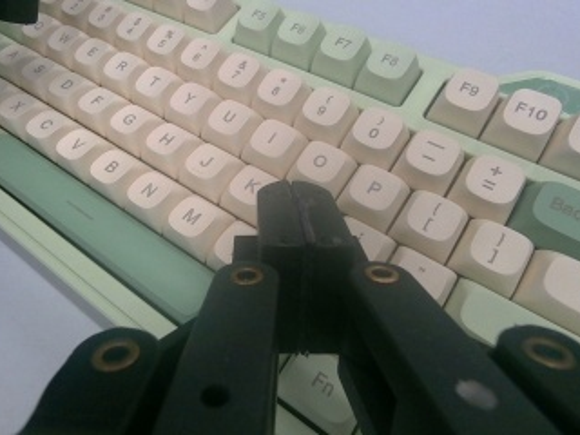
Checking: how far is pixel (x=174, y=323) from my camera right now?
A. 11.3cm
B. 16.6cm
A. 11.3cm
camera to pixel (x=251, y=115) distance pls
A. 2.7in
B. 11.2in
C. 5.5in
C. 5.5in
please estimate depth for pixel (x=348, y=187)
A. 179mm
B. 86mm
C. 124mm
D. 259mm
C. 124mm
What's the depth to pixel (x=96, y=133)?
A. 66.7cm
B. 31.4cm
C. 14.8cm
C. 14.8cm
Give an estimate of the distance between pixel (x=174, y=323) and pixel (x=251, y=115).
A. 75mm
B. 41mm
A. 75mm
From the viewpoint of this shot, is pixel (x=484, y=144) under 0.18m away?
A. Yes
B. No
A. Yes
